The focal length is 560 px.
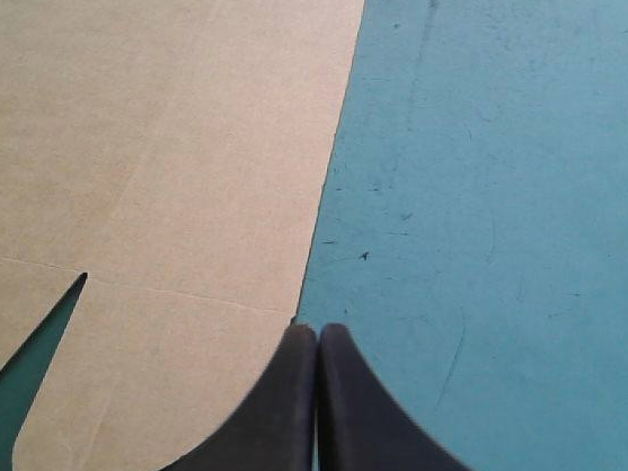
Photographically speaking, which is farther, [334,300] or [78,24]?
[78,24]

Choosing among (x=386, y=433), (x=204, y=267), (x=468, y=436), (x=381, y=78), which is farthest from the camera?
(x=381, y=78)

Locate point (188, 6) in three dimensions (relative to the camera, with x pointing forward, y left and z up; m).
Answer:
(0.372, 0.084, 0.155)

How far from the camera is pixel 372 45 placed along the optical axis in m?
0.36

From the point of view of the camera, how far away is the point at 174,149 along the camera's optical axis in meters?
0.31

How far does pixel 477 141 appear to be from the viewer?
1.066 ft

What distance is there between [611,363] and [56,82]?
32.9 cm

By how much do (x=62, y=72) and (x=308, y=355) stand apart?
29.8 cm

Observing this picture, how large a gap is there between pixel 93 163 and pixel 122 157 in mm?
15

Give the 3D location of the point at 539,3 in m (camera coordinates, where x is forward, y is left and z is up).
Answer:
(0.399, -0.161, 0.166)

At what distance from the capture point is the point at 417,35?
372 millimetres

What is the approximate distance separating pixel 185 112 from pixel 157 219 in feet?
0.25

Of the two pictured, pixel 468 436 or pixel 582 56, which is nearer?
pixel 468 436

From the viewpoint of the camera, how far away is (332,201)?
11.65 inches

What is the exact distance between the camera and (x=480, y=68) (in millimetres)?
358

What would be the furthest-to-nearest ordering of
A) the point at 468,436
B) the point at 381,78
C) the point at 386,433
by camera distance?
the point at 381,78 > the point at 468,436 > the point at 386,433

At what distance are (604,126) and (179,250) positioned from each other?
259 millimetres

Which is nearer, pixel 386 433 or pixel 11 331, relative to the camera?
pixel 386 433

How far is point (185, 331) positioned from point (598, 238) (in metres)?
0.21

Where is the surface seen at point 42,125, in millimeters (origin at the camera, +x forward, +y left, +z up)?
(308, 151, 61)

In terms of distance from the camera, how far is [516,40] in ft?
1.23

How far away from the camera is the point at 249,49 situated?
1.162ft

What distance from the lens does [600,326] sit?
0.27 meters
